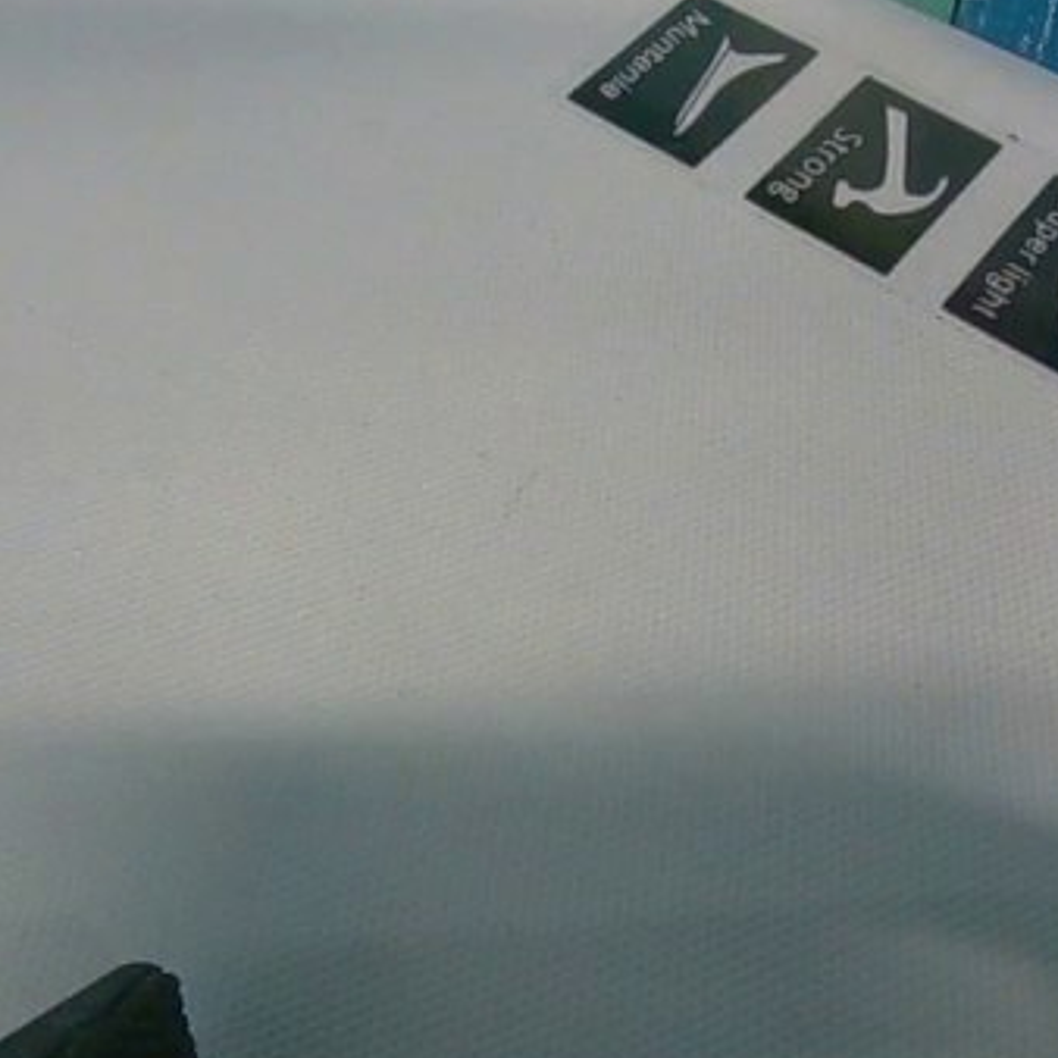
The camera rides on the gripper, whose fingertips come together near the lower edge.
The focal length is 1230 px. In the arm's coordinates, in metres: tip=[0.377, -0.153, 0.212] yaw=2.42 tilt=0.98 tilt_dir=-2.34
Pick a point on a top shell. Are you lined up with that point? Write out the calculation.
Top shell: pixel (477, 536)
Where the gripper would land if it went straight down: (702, 1051)
Gap right in the image ≈ -0.024 m
Gap up in the image ≈ 0.055 m
Image right, in the arm's axes = (cos(yaw), sin(yaw)) = (cos(2.42), sin(2.42)) = (-0.751, 0.661)
Image up, in the arm's axes = (-sin(yaw), cos(yaw)) = (-0.661, -0.751)
Move = gap right × image right + gap up × image up = -0.024 × (-0.751, 0.661) + 0.055 × (-0.661, -0.751) = (-0.018, -0.057) m
Goal = tip + move = (0.377, -0.153) + (-0.018, -0.057) = (0.359, -0.210) m
Distance to move = √((-0.018)² + (-0.057)²) = 0.060 m
Lined up (within 0.02 m)? 0.060 ≥ 0.02, so no
